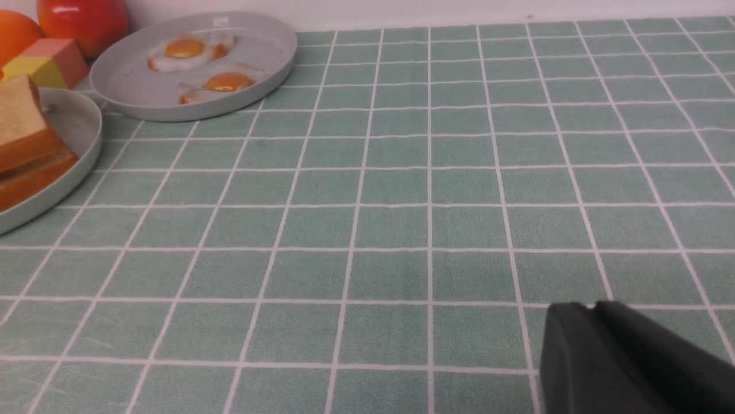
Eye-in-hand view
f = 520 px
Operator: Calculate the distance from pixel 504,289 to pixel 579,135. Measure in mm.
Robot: 162 mm.
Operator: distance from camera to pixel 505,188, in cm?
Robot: 35.0 cm.
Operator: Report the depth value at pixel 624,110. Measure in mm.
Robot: 409 mm.
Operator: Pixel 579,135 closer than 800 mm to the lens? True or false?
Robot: True.
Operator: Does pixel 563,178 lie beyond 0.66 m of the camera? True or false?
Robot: False.
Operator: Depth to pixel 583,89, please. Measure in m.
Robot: 0.434 m.
